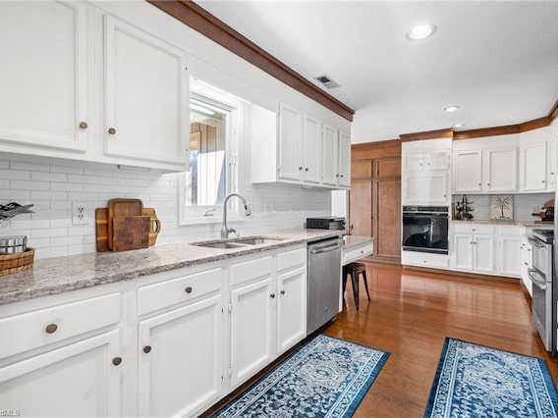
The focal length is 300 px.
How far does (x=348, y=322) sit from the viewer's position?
3121 mm

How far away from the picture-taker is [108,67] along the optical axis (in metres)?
1.58

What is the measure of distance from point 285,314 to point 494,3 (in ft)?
8.61

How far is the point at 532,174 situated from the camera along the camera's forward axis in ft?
14.8

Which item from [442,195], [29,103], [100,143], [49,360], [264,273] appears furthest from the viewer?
[442,195]

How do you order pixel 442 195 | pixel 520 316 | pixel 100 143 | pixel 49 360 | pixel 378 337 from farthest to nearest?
1. pixel 442 195
2. pixel 520 316
3. pixel 378 337
4. pixel 100 143
5. pixel 49 360

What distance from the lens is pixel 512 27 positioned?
7.09ft

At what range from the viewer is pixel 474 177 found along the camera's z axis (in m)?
5.09

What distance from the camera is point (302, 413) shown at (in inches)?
69.7

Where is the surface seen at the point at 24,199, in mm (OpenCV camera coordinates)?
(-1287, -47, 1580)

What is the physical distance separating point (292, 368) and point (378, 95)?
3061 mm

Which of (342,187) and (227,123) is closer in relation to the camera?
(227,123)

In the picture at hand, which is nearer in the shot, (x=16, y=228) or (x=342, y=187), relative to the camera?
(x=16, y=228)

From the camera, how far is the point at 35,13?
135 centimetres

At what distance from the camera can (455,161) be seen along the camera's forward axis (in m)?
5.27

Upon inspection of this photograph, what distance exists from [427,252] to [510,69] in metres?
3.32

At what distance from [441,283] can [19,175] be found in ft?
16.8

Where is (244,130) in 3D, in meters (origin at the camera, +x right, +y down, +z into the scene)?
(-0.34, -0.78, 2.98)

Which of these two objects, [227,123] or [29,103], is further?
[227,123]

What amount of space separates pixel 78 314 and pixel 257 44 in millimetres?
2245

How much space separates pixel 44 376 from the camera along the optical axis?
112 centimetres

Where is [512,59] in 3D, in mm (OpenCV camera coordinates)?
(2110, -1352, 2622)

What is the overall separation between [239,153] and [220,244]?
95 cm
